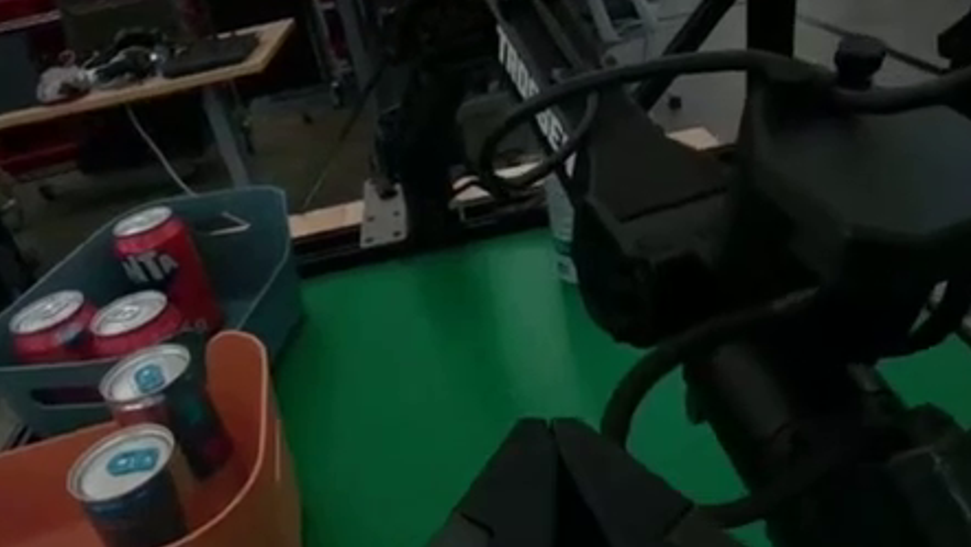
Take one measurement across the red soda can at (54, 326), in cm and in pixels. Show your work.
Actual span ≈ 5.6 cm
Opposite edges: (9, 330), (88, 324)
Span in pixels = √((88 − 9)² + (330 − 324)²) = 79 px
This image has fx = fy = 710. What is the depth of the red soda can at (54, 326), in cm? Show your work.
Distance = focal length × actual span / span in pixels = 710 × 5.6 / 79 = 50.3 cm
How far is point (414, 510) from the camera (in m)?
0.46
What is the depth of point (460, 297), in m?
0.67
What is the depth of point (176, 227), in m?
0.64
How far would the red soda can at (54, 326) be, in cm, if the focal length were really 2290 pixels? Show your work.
Distance = focal length × actual span / span in pixels = 2290 × 5.6 / 79 = 162.3 cm
